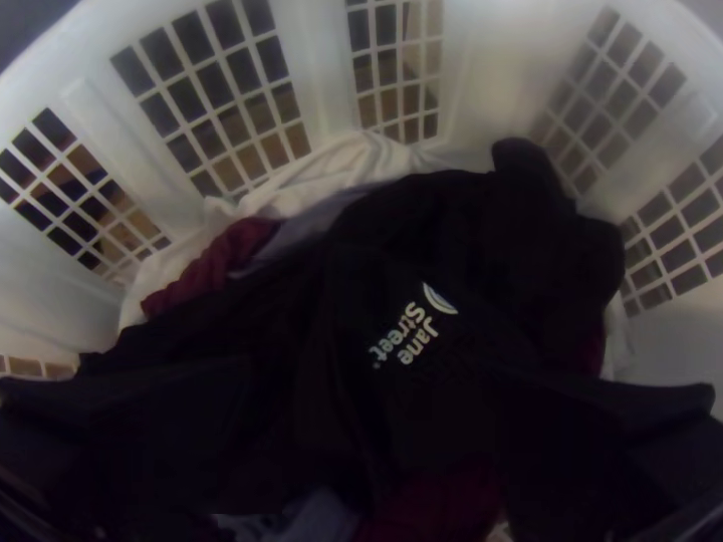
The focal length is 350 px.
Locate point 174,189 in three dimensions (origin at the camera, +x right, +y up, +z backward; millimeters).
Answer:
(-147, 65, -240)

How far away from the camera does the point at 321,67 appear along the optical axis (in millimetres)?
215

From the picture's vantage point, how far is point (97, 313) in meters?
0.250

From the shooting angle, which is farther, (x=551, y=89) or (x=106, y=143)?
(x=551, y=89)

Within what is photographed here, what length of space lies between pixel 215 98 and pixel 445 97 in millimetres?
203

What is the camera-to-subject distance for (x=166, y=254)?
10.91 inches

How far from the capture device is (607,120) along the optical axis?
200 millimetres

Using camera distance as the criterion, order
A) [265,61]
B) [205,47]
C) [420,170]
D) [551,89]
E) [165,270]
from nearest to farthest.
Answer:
[205,47]
[265,61]
[551,89]
[165,270]
[420,170]

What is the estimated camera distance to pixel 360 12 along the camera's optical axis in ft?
0.611

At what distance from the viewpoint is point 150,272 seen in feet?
0.887

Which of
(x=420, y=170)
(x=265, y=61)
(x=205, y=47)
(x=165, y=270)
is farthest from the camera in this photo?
(x=420, y=170)

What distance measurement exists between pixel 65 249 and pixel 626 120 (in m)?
0.448

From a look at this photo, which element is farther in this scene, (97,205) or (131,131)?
(97,205)

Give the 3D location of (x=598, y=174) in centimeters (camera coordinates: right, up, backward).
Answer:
(20.0, 8.2, -23.3)

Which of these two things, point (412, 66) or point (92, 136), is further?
point (412, 66)

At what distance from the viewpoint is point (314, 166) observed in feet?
0.925

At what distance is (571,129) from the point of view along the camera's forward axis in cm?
23.7

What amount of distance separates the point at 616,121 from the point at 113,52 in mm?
339

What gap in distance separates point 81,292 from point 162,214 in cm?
10.5

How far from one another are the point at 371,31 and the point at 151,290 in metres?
0.274

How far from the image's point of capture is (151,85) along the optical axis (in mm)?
161

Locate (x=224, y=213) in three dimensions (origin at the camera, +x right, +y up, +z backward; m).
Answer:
(-0.114, 0.048, -0.270)

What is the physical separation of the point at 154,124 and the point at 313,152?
0.135 meters
